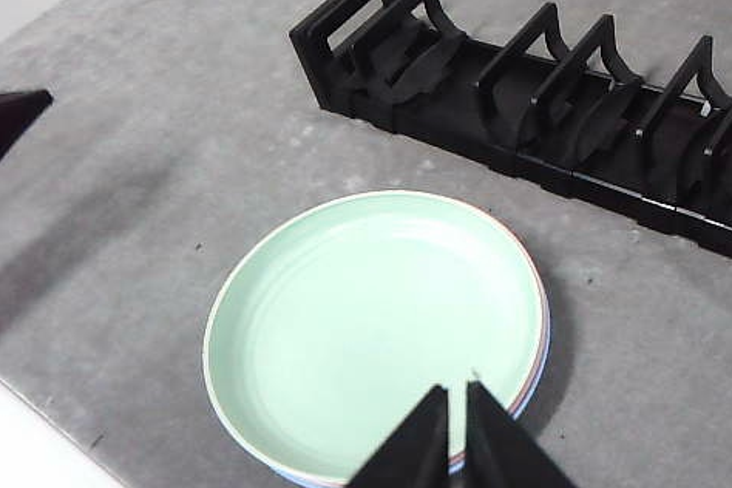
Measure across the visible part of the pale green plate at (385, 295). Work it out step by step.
Physical size ≈ 20.6 cm
Edges: (205, 369), (546, 304)
Apparent size = √((546 - 205)² + (369 - 304)²) = 347 px
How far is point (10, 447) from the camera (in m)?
0.455
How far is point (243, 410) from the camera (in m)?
0.407
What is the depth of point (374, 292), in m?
0.463
